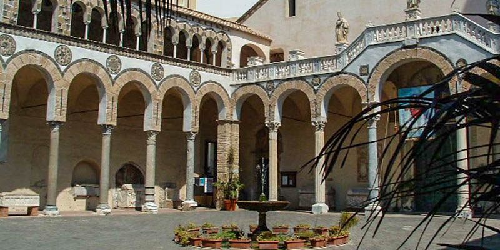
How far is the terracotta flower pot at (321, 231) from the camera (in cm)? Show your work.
Edges: (312, 231), (328, 231)
Actual size ≈ 34.8 cm
Apparent size = 328 - 312 = 16 px
Focal length ≈ 530 px
Distance = focal length * actual size / apparent size = 530 * 34.8 / 16 = 1152.8 cm
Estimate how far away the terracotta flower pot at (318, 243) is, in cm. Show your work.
Edges: (310, 242), (326, 243)
Actual size ≈ 32.1 cm
Apparent size = sqrt((326 - 310)^2 + (243 - 242)^2) = 16 px
Distance = focal length * actual size / apparent size = 530 * 32.1 / 16 = 1063.3 cm
